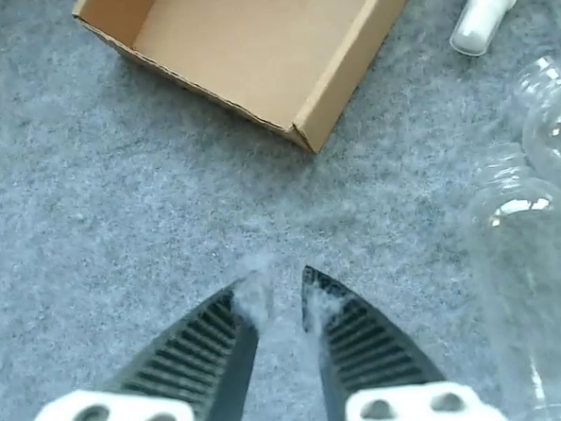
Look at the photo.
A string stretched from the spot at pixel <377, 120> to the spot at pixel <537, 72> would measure 72 mm.
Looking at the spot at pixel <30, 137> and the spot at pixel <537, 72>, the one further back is the spot at pixel <30, 137>.
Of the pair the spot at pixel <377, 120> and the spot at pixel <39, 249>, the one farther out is the spot at pixel <39, 249>.
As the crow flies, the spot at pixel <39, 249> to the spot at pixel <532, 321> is 269 mm.
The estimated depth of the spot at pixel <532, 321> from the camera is 182 mm.
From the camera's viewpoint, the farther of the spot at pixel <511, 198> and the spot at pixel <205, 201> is the spot at pixel <205, 201>.
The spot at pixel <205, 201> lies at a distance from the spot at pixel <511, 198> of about 150 mm.
